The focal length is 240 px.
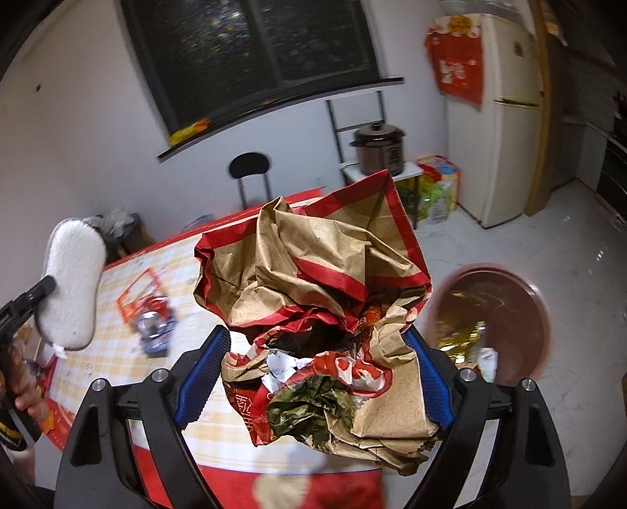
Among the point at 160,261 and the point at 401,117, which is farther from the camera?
the point at 401,117

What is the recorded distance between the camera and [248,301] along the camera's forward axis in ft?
0.358

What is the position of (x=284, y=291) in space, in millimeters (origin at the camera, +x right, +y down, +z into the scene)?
(-12, 14, 107)

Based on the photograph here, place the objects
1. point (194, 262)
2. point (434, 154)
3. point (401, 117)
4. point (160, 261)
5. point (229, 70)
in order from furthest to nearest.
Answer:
1. point (434, 154)
2. point (401, 117)
3. point (229, 70)
4. point (160, 261)
5. point (194, 262)

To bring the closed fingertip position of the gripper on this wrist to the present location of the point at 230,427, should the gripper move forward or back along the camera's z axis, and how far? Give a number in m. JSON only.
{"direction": "forward", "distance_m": 0.144}

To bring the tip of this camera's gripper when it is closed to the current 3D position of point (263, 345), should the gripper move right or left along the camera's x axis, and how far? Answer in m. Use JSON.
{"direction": "left", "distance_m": 0.022}

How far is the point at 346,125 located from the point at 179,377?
5.081 feet

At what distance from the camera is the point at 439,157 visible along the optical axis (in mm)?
1522

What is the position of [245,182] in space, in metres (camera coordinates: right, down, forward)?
(-0.415, -0.491, 1.418)

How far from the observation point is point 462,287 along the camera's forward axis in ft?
1.318

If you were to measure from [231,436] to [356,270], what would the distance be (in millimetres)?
324

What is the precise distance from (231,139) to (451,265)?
146.4 cm

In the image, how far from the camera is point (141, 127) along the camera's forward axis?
1000mm

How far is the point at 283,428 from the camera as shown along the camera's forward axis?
0.084 meters

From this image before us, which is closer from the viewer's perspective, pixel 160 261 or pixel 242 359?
pixel 242 359

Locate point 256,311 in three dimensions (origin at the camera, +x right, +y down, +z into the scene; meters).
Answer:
(-0.025, 0.023, 0.106)

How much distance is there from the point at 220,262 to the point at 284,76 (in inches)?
60.27

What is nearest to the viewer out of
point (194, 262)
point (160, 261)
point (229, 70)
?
point (194, 262)

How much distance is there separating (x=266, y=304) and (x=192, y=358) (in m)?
0.041

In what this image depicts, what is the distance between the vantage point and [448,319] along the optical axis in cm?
43.7

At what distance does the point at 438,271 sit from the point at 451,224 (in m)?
0.437

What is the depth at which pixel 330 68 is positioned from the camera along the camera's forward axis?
117.0 centimetres

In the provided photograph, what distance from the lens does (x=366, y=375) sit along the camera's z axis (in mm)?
87

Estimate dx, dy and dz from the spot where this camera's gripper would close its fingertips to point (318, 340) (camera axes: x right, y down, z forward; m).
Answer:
(0.002, 0.000, -0.023)

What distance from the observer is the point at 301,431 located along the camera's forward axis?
3.50 inches

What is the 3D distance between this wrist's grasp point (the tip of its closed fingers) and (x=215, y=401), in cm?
29.7
